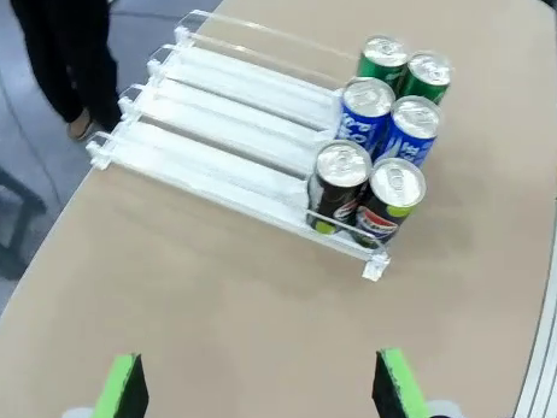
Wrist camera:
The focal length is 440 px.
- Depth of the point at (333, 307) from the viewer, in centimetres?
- 46.6 centimetres
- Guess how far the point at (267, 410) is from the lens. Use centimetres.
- 41.6 centimetres
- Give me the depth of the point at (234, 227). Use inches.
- 19.7 inches
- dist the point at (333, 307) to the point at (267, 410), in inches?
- 5.2 inches
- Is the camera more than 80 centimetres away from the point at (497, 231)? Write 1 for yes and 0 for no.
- 0
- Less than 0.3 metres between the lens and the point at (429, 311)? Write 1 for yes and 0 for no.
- 0
